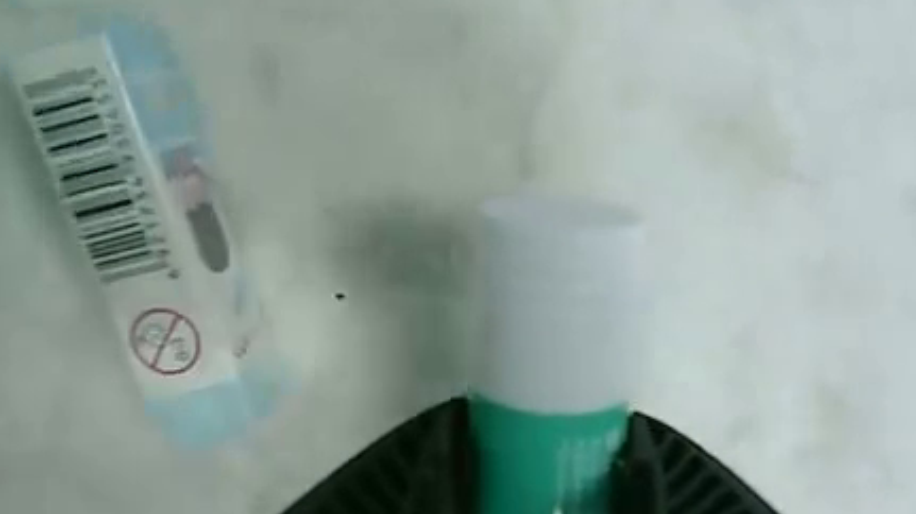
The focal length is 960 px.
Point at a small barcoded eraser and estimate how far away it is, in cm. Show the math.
Position in the image: (107, 98)
Opposite edges: (83, 39), (239, 434)
Size in the image = √((239 − 83)² + (434 − 39)²) = 425 px
Real size ≈ 5.9 cm
Depth = focal length × real size ÷ size in the image = 960 × 5.9 ÷ 425 = 13.3 cm
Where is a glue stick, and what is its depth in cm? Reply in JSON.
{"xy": [560, 302], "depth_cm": 11.6}
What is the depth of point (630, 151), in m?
0.143
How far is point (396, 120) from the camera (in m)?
0.142
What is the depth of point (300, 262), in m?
0.149
